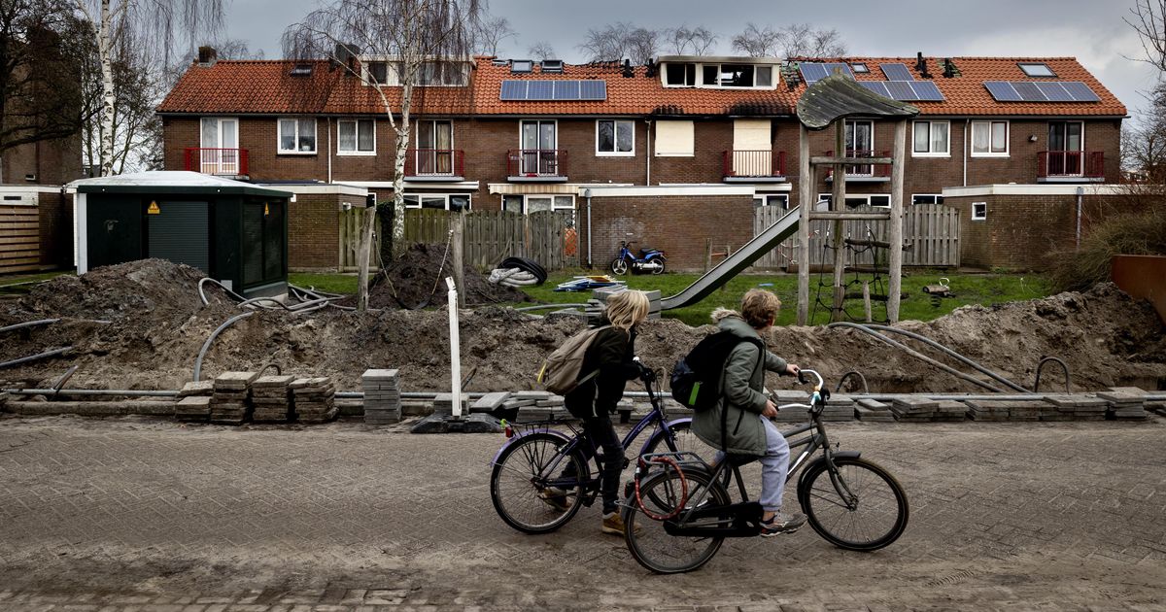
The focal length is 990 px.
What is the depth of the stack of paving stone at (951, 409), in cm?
1072.7
